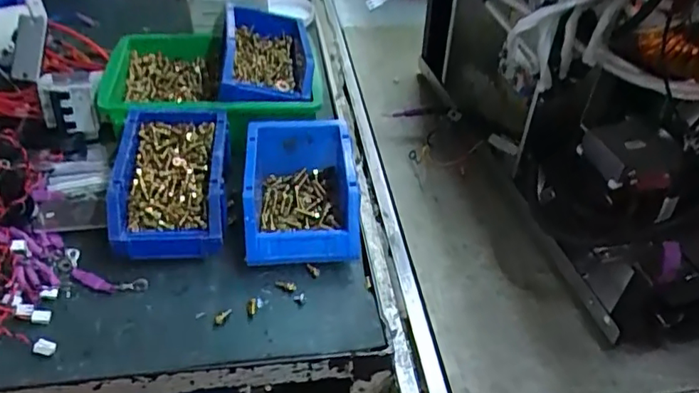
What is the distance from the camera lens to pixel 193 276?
1.730 feet

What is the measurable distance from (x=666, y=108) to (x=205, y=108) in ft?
1.606

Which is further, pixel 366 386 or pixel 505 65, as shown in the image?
pixel 505 65

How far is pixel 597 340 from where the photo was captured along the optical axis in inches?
20.10

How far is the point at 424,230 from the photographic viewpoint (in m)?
0.633

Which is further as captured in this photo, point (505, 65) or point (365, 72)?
point (365, 72)

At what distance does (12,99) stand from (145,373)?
39.7cm

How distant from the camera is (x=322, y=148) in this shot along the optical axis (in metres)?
0.643

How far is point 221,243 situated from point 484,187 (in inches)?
14.92

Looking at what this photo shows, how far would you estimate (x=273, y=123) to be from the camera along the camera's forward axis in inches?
24.20

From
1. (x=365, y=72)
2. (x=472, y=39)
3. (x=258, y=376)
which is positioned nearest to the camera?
(x=258, y=376)

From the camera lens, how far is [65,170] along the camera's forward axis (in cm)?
61.6

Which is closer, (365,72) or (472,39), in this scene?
(472,39)

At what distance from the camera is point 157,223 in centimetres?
52.4

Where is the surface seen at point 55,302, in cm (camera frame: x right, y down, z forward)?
(-26.1, 9.4, 49.6)

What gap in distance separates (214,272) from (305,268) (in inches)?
3.38

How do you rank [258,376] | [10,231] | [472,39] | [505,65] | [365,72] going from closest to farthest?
[258,376] → [10,231] → [505,65] → [472,39] → [365,72]

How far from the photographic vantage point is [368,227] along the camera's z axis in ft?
2.046

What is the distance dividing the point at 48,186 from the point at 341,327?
352 millimetres

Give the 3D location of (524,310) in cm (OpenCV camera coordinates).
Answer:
(17.1, 11.1, 54.7)

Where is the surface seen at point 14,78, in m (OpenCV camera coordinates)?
(-0.386, -0.136, 0.643)

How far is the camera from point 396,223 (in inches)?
24.83

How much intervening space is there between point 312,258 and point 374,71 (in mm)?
474
